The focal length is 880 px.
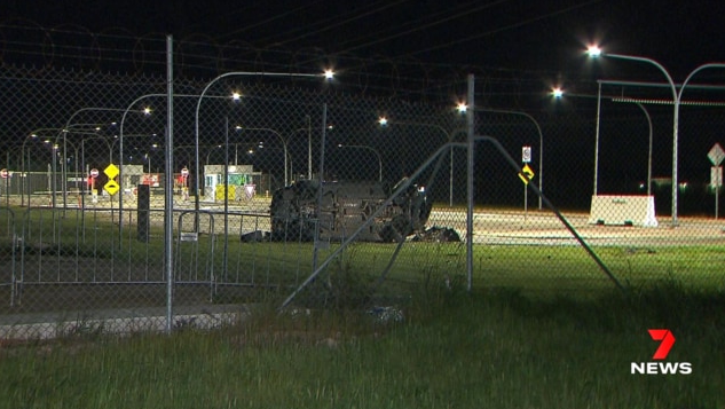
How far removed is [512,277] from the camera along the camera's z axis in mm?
14962

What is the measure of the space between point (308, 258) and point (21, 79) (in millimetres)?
8788

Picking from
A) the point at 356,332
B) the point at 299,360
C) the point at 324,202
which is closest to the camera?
the point at 299,360

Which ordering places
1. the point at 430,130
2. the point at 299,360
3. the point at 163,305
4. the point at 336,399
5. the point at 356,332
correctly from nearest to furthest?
the point at 336,399 < the point at 299,360 < the point at 356,332 < the point at 163,305 < the point at 430,130

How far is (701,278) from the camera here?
14.2 m

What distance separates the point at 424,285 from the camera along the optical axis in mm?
9781

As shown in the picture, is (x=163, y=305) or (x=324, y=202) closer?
(x=163, y=305)

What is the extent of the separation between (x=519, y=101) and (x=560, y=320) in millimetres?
4042

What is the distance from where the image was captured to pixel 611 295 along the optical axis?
32.9ft

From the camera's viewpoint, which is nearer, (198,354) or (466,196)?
(198,354)

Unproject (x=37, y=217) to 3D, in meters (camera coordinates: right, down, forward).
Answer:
(-11.45, 0.44, 30.95)

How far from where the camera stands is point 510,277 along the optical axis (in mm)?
14954

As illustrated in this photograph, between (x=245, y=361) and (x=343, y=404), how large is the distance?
142 cm

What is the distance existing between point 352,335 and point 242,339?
1.06 meters

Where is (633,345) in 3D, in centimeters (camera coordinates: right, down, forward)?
(239, 124, 774)

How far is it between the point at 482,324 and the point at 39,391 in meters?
4.29

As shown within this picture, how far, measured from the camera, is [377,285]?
9.71 m

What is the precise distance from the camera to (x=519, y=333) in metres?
8.16

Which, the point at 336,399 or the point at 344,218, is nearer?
the point at 336,399

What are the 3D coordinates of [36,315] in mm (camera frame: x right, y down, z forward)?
(-3345, 1139, 9005)

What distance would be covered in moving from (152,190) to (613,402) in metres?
36.7

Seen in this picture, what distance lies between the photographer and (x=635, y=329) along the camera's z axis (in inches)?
334

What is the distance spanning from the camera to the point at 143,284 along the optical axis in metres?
12.6
